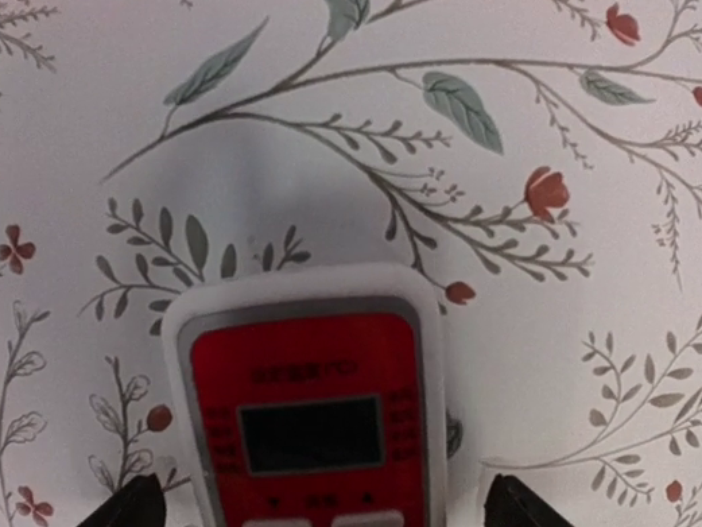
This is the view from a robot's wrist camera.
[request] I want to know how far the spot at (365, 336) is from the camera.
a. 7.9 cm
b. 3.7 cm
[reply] a
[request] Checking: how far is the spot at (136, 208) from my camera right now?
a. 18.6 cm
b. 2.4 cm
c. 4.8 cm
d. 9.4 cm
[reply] d
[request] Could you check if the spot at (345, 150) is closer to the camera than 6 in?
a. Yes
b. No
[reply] a
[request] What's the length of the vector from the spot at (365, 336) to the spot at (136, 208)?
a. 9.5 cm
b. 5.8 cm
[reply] b
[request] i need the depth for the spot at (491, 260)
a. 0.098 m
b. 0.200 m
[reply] a
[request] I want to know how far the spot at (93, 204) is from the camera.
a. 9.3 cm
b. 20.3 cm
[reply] a
